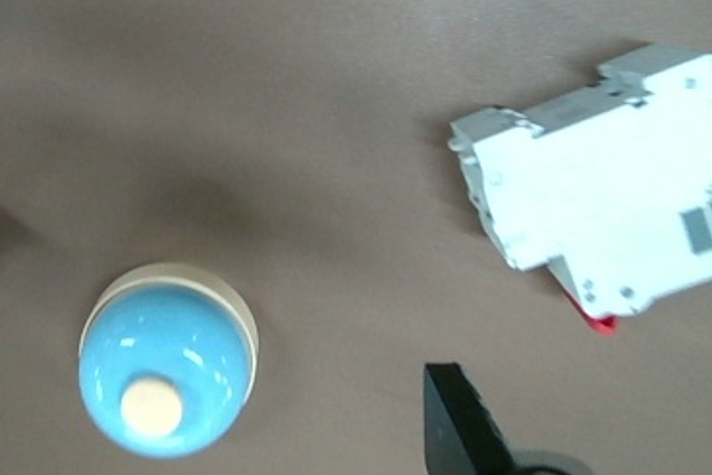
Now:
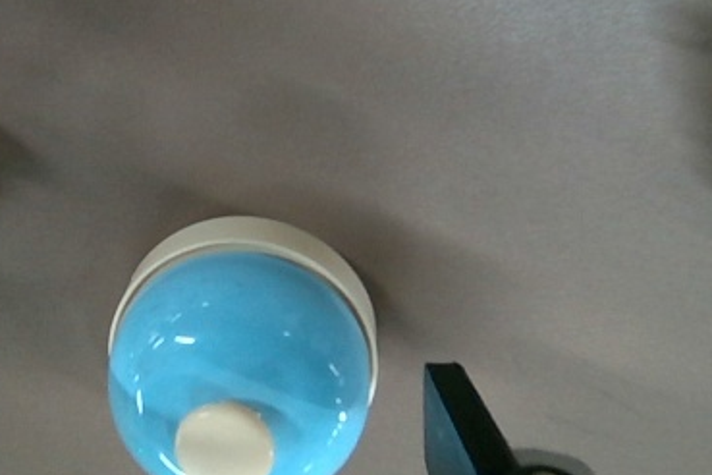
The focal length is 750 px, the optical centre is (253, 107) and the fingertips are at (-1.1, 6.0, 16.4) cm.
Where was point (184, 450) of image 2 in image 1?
[127, 414]
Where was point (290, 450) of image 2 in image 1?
[195, 411]
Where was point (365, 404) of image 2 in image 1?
[248, 382]
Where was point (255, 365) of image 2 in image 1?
[172, 357]
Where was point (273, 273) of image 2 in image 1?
[183, 297]
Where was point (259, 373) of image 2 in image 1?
[175, 362]
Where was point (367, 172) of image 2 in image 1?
[244, 230]
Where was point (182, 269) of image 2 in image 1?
[125, 298]
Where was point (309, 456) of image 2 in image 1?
[209, 416]
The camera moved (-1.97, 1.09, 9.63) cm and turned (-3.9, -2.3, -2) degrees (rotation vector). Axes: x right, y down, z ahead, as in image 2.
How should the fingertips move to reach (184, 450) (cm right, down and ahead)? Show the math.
In image 1: (127, 414)
Lens distortion: small
Corrected for the turn = (127, 414) rotated by (3.9, 2.3, 2) degrees = (151, 350)
Parallax in y = 350 - 450 = -100 px
Pixels from centre = 350 - 107 = 243 px
Depth = (focal length × move down - pixels from centre × move ahead) / parallax = (750 × 1.09 - 243 × 9.63) / (-100) = (817.5 - 2340.09) / (-100) = -1522.59 / (-100) = 15.2 cm
Right of the camera = (x - centre x) × depth / focal length = (184 - 253) × 15.2 / 750 = -1.4 cm
Down from the camera = (y - centre y) × depth / focal length = (450 - 107) × 15.2 / 750 = 7.0 cm
Offset = (right, down, depth) - fingertips = (-1.4, 7.0, 15.2) - (-1.1, 6.0, 16.4) = (-0.3, 1.0, -1.2) cm
Between the fingers? yes
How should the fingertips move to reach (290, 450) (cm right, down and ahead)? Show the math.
In image 1: (195, 411)
Lens distortion: small
Corrected for the turn = (195, 411) rotated by (3.9, 2.3, 2) degrees = (217, 351)
Parallax in y = 351 - 450 = -99 px
Pixels from centre = 351 - 107 = 244 px
Depth = (focal length × move down - pixels from centre × move ahead) / parallax = (750 × 1.09 - 244 × 9.63) / (-99) = (817.5 - 2349.72) / (-99) = -1532.22 / (-99) = 15.5 cm
Right of the camera = (x - centre x) × depth / focal length = (290 - 253) × 15.5 / 750 = 0.8 cm
Down from the camera = (y - centre y) × depth / focal length = (450 - 107) × 15.5 / 750 = 7.1 cm
Offset = (right, down, depth) - fingertips = (0.8, 7.1, 15.5) - (-1.1, 6.0, 16.4) = (1.9, 1.1, -0.9) cm
Between the fingers? maybe
